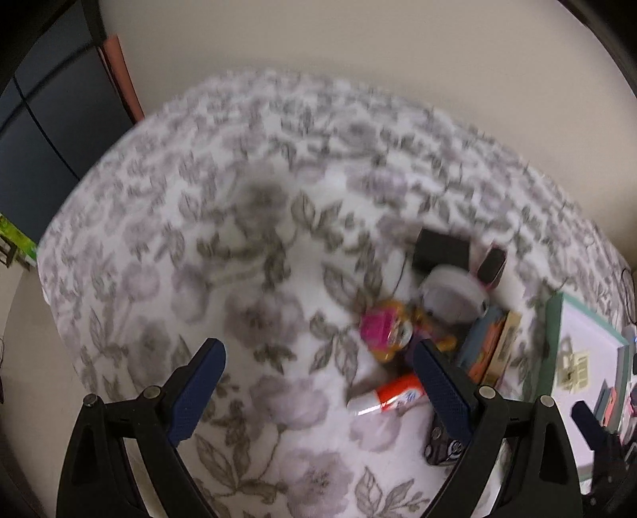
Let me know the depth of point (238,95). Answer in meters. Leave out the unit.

0.386

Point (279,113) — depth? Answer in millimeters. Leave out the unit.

338

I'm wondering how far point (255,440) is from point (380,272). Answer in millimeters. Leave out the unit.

184

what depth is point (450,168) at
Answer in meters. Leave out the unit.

0.276

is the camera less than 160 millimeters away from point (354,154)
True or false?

false

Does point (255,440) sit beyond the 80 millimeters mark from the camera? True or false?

true

